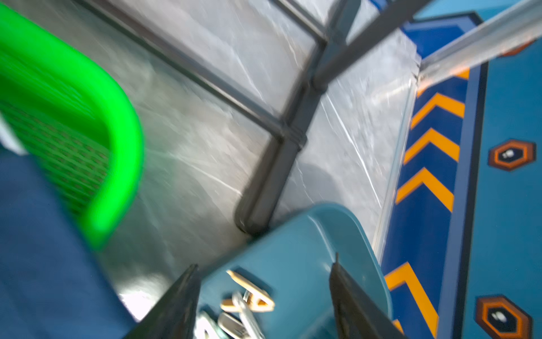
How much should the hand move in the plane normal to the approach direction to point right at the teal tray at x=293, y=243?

The sideways and vertical offset from the gripper's axis to the teal tray at x=293, y=243 is 3.5 centimetres to the right and 10.9 centimetres down.

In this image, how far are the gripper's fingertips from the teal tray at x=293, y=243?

Measured from the fingertips, the teal tray at x=293, y=243 is 16.5 centimetres away.

